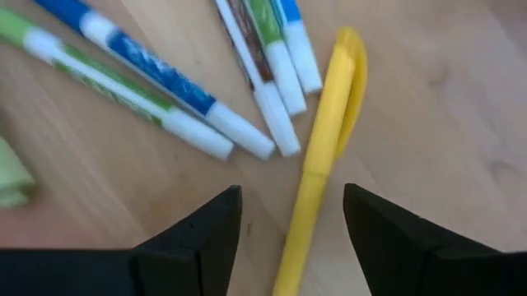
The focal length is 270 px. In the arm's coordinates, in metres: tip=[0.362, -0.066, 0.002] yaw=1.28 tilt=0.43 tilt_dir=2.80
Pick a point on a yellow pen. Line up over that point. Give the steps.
Yellow pen: at (317, 178)
Going straight down, the gripper lands at: (290, 193)
Gap right in the picture: about 0.010 m
Gap up in the picture: about 0.007 m
Picture right, in the arm's axes = (cos(yaw), sin(yaw)) = (cos(1.28), sin(1.28)) = (0.287, 0.958)
Picture up, in the arm's axes = (-sin(yaw), cos(yaw)) = (-0.958, 0.287)
Move = gap right * picture right + gap up * picture up = 0.010 * (0.287, 0.958) + 0.007 * (-0.958, 0.287) = (-0.004, 0.012) m
Target = tip + move = (0.362, -0.066) + (-0.004, 0.012) = (0.358, -0.054) m
Length of the move = sqrt((-0.004)^2 + 0.012^2) = 0.013 m
Lined up before the move (within 0.02 m)? 0.013 < 0.02, so yes
